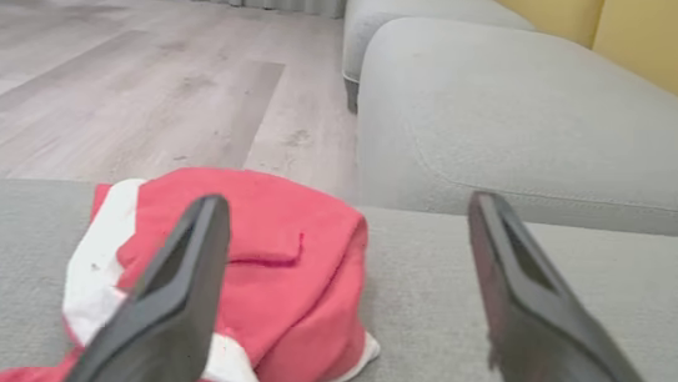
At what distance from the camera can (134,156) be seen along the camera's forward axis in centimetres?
138.3

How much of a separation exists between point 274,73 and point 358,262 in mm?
1959

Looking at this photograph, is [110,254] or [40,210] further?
[40,210]

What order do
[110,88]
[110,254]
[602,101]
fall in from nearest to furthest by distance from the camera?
[110,254] < [602,101] < [110,88]

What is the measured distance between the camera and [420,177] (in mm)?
670

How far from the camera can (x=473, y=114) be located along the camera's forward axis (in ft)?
2.534

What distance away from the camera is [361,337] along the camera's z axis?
278mm

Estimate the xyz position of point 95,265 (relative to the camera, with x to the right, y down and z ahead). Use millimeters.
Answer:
(-115, 35, 290)

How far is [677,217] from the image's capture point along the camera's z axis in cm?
63.2

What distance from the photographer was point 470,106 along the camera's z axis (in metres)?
0.801

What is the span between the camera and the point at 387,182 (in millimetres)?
745

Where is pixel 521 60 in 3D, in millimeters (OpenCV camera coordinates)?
(329, -235, 1085)

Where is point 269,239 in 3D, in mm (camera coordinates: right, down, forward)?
(-36, 25, 323)

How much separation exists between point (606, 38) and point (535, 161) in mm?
1040

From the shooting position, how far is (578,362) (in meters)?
0.071

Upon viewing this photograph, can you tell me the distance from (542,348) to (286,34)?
9.525ft

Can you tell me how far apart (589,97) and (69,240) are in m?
0.756

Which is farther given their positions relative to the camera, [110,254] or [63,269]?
[63,269]

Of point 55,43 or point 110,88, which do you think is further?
point 55,43

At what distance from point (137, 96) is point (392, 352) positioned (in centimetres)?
163.2

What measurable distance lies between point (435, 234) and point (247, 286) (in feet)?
0.621

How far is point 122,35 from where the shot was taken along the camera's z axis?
245.9cm

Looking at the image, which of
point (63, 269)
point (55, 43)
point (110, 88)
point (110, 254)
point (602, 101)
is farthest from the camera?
point (55, 43)
